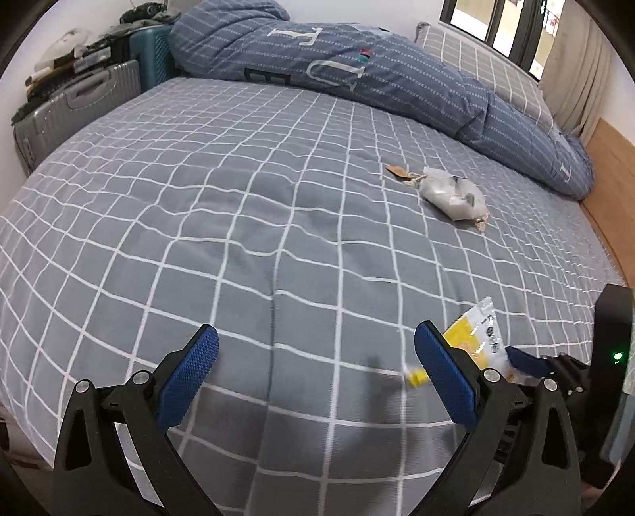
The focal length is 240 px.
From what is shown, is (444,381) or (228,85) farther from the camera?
(228,85)

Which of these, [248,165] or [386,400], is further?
[248,165]

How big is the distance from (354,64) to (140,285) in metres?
0.689

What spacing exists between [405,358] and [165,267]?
0.611 ft

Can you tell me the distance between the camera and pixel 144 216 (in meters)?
0.186

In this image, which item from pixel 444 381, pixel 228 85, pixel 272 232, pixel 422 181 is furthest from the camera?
pixel 228 85

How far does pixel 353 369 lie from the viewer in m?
0.138

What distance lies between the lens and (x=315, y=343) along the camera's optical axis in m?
0.144

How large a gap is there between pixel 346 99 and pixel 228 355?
71.0 centimetres

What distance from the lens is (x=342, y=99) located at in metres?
0.584

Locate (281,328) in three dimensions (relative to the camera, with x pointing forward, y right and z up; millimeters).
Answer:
(146, -21, -42)

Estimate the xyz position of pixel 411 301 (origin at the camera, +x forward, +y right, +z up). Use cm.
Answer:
(18.2, 7.7, -3.3)

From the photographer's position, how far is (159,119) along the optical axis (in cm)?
34.9

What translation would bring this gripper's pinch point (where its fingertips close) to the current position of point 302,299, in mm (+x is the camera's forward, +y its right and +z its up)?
(32, -8, 9)

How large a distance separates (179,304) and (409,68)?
0.721 meters

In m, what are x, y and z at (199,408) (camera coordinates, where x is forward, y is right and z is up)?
(0.112, -0.068, -0.086)

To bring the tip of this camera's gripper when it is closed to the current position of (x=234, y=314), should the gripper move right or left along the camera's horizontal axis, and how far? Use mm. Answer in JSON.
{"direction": "left", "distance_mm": 53}

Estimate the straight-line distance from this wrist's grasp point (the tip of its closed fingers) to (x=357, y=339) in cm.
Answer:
3.9

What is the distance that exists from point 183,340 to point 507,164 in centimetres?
94.1

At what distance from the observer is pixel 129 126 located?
324 mm

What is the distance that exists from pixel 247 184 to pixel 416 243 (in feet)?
0.596

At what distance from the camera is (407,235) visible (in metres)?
0.232

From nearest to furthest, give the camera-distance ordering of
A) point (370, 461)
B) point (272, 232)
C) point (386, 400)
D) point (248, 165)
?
1. point (370, 461)
2. point (386, 400)
3. point (272, 232)
4. point (248, 165)

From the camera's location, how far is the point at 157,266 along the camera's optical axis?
0.158m

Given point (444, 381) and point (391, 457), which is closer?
point (444, 381)

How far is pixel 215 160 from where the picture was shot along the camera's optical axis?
0.855 feet

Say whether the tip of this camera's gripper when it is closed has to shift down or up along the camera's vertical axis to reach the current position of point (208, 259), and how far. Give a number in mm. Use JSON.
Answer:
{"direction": "up", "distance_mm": 36}
